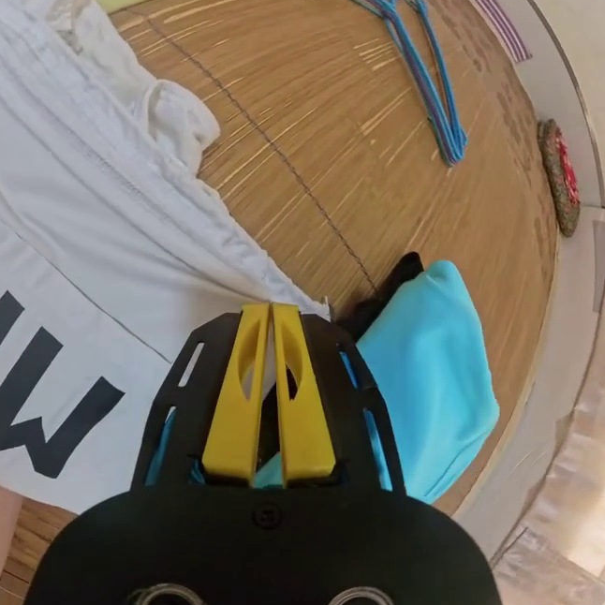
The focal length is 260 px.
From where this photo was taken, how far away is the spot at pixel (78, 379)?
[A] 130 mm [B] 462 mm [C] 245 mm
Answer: [A] 130 mm
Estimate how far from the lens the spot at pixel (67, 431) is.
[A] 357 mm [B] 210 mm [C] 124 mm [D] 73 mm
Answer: [C] 124 mm
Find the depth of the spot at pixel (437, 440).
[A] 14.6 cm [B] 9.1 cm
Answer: [A] 14.6 cm
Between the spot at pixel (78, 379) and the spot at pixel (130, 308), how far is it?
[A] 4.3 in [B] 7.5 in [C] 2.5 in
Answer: [C] 2.5 in
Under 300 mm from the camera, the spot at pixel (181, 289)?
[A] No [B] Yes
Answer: [B] Yes
